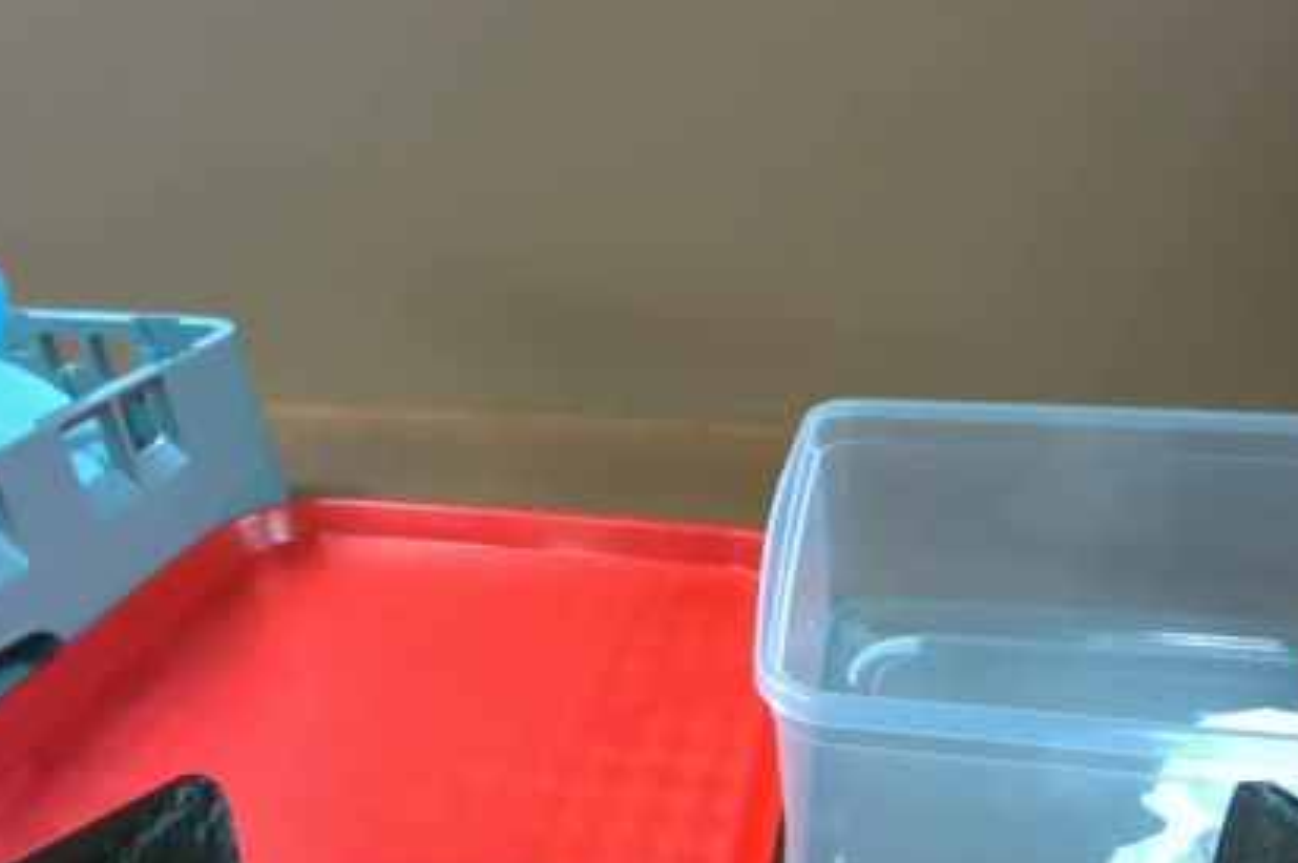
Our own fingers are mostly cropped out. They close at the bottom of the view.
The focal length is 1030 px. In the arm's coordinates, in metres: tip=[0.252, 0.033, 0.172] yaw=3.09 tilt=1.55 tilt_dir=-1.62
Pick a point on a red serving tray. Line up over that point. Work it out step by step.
Red serving tray: pixel (452, 688)
Spot straight below the gripper: below the picture
Gap right in the picture: about -0.113 m
Gap up in the picture: about 0.253 m
Picture right, in the arm's axes = (cos(yaw), sin(yaw)) = (cos(3.09), sin(3.09)) = (-0.999, 0.052)
Picture up, in the arm's axes = (-sin(yaw), cos(yaw)) = (-0.052, -0.999)
Move = gap right * picture right + gap up * picture up = -0.113 * (-0.999, 0.052) + 0.253 * (-0.052, -0.999) = (0.100, -0.259) m
New position = tip + move = (0.252, 0.033) + (0.100, -0.259) = (0.352, -0.226) m
Distance to move = sqrt(0.100^2 + (-0.259)^2) = 0.278 m
Already lined up (within 0.02 m)? 0.278 >= 0.02, so no
